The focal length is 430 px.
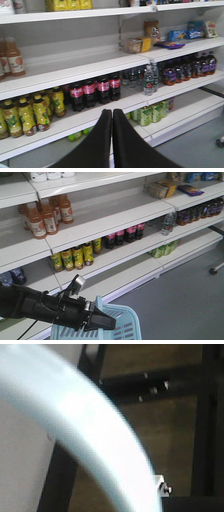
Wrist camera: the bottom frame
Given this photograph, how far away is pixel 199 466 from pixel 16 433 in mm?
670

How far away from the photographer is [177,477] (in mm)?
1476

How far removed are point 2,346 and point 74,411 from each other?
0.70 inches

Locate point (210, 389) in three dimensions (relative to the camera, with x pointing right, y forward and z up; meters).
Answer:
(0.372, 1.615, 0.144)

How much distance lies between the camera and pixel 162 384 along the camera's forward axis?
1746 mm

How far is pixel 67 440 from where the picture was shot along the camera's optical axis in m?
0.081

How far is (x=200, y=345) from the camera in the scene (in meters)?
1.777

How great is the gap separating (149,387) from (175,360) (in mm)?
161

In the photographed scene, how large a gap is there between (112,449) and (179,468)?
56.46 inches

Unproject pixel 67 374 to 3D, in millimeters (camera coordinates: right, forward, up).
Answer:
(-9, 87, 10)

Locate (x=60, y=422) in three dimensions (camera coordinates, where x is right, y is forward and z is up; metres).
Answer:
(-0.009, 0.080, 0.001)

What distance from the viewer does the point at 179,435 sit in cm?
156.7

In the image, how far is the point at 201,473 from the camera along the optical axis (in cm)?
143.5

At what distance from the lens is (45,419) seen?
8.0 centimetres

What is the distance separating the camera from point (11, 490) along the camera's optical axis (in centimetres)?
154.9

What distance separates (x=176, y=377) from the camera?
5.673 ft
